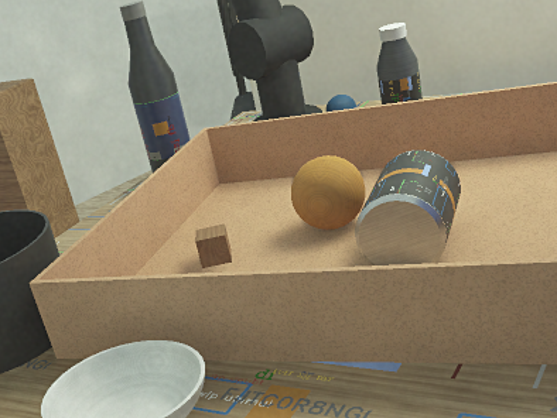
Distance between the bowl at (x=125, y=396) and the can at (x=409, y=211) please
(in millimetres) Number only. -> 269
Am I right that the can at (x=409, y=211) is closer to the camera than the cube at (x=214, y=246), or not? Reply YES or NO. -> YES
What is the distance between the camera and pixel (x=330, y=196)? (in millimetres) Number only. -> 771
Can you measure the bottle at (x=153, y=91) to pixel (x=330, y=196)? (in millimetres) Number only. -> 338
